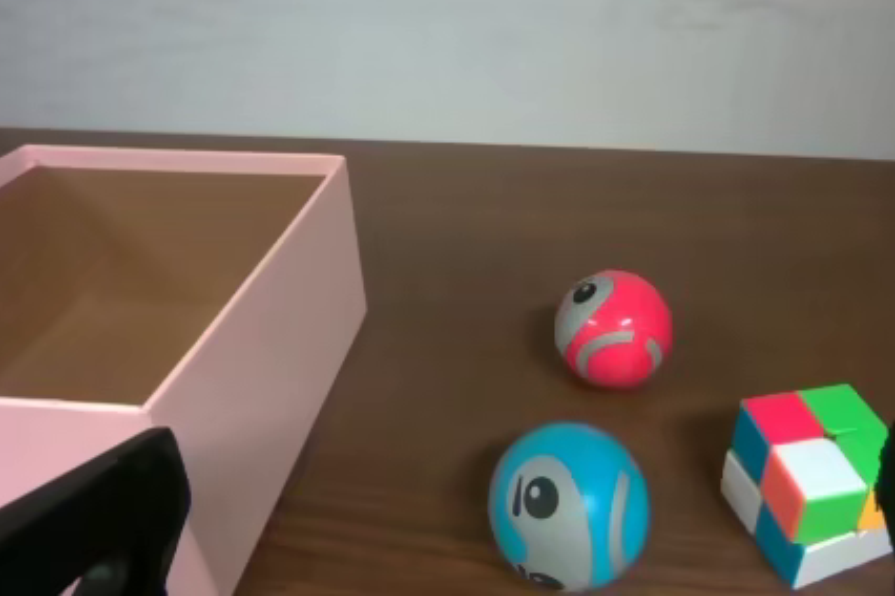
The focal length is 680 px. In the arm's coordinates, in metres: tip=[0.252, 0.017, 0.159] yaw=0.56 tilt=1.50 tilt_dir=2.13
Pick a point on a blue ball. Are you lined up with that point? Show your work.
Blue ball: pixel (570, 513)
Going straight down, the gripper lands: below the picture
Gap right in the picture ≈ 0.018 m
Gap up in the picture ≈ 0.088 m
Picture right, in the arm's axes = (cos(yaw), sin(yaw)) = (cos(0.56), sin(0.56)) = (0.847, 0.531)
Picture up, in the arm's axes = (-sin(yaw), cos(yaw)) = (-0.531, 0.847)
Move = gap right · picture right + gap up · picture up = 0.018 · (0.847, 0.531) + 0.088 · (-0.531, 0.847) = (-0.031, 0.084) m
New position = tip + move = (0.252, 0.017) + (-0.031, 0.084) = (0.221, 0.101) m
Distance to move = √((-0.031)² + 0.084²) = 0.090 m
Lined up (within 0.02 m)? 0.090 ≥ 0.02, so no
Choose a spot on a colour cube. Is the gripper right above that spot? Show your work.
Colour cube: pixel (803, 458)
Going straight down, the gripper lands: below the picture
Gap right in the picture ≈ 0.106 m
Gap up in the picture ≈ 0.112 m
Picture right, in the arm's axes = (cos(yaw), sin(yaw)) = (cos(0.56), sin(0.56)) = (0.847, 0.531)
Picture up, in the arm's axes = (-sin(yaw), cos(yaw)) = (-0.531, 0.847)
Move = gap right · picture right + gap up · picture up = 0.106 · (0.847, 0.531) + 0.112 · (-0.531, 0.847) = (0.030, 0.151) m
New position = tip + move = (0.252, 0.017) + (0.030, 0.151) = (0.282, 0.168) m
Distance to move = √(0.030² + 0.151²) = 0.154 m
Lined up (within 0.02 m)? 0.154 ≥ 0.02, so no
